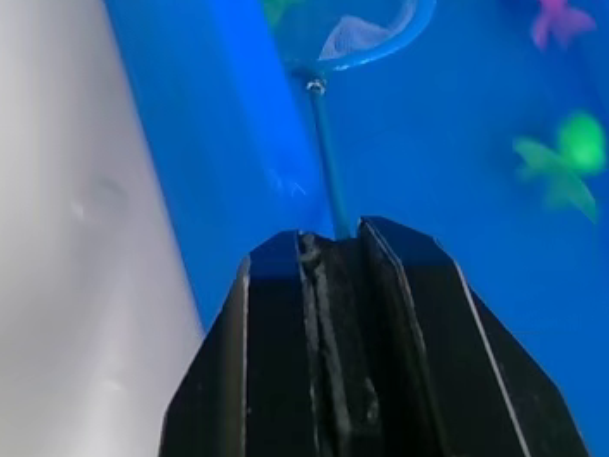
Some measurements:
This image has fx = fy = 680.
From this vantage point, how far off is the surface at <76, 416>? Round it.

16 centimeters

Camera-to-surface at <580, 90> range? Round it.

25 centimeters

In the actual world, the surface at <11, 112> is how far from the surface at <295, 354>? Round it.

13 centimeters

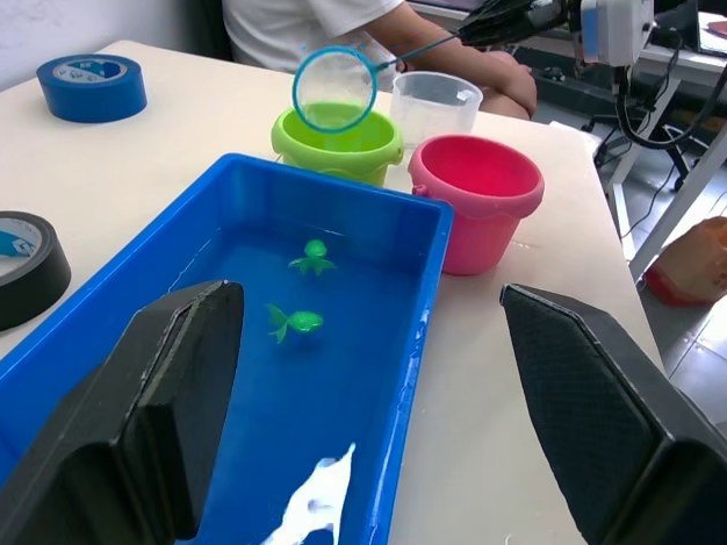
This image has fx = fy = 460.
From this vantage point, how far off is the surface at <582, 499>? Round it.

7 centimeters

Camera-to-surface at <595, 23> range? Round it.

26 centimeters

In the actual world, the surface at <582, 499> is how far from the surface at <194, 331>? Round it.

6 centimeters

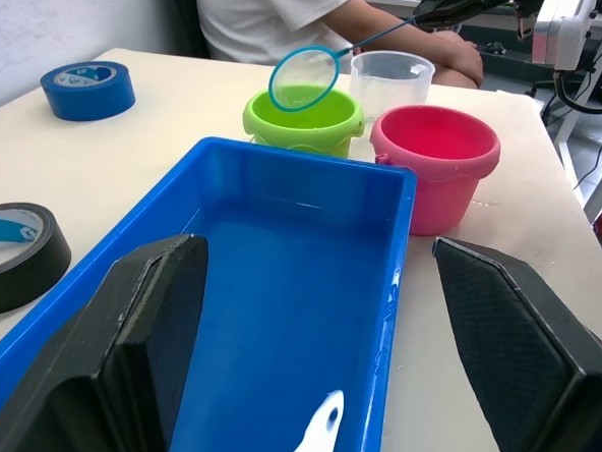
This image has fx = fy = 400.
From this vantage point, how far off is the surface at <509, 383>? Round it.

7 centimeters

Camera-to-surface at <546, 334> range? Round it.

6 centimeters

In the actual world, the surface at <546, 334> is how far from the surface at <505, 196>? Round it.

39 centimeters

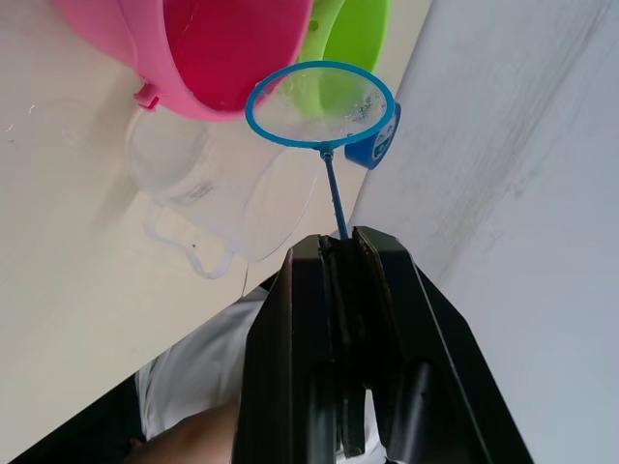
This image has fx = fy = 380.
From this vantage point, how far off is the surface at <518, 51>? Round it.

63 centimeters

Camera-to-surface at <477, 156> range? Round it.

72 centimeters

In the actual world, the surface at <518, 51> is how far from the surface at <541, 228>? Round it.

32 centimeters

